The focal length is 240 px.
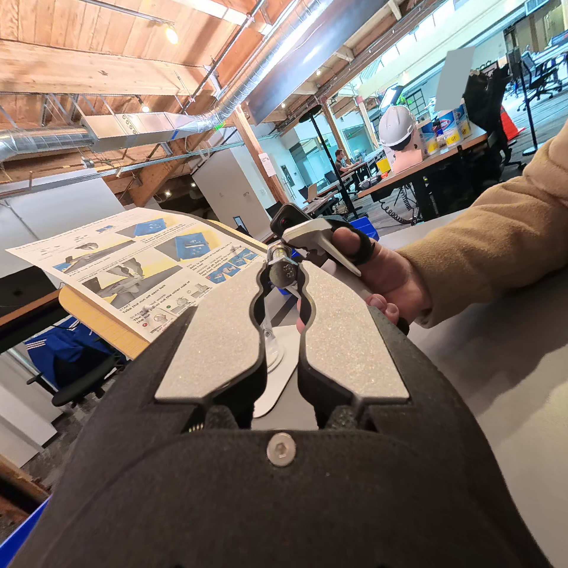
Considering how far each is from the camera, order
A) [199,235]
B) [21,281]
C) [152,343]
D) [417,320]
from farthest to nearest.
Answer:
[21,281] → [199,235] → [417,320] → [152,343]

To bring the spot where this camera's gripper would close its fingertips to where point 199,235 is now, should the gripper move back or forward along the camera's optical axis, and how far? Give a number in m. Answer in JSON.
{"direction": "forward", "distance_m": 0.379}

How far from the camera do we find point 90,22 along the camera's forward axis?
2.43 m

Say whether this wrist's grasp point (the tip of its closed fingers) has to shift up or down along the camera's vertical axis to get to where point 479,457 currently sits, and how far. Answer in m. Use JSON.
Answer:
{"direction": "down", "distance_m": 0.048}

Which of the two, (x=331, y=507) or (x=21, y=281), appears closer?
(x=331, y=507)

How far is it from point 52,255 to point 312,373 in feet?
1.88

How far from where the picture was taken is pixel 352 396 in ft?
0.21

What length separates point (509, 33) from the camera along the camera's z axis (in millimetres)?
4411

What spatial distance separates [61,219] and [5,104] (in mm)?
1458

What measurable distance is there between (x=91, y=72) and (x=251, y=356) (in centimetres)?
413.6

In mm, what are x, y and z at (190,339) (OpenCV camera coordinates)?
(-31, 19, 79)

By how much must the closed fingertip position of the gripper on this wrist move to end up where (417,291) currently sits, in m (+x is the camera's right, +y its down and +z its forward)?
(0.149, 0.019, 0.123)

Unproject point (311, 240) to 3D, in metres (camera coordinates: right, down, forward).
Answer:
(0.021, -0.033, 0.183)

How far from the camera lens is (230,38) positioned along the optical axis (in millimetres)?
3611

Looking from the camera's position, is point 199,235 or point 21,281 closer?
point 199,235

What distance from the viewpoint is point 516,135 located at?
3449 millimetres

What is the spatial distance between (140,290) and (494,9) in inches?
300.40

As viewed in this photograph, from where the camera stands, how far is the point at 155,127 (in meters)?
3.33

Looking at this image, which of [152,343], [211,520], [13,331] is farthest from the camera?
[13,331]

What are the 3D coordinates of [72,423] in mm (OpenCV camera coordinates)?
(-2613, 1720, 2938)

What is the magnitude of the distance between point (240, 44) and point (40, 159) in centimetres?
336.3

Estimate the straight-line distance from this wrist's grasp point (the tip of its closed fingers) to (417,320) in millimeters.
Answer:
231

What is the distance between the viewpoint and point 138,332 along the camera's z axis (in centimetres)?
33.5

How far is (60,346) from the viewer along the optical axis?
232.3 cm

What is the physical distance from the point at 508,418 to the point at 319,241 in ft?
0.78

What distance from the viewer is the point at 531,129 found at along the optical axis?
274.8 centimetres

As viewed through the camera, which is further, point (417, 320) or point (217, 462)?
point (417, 320)
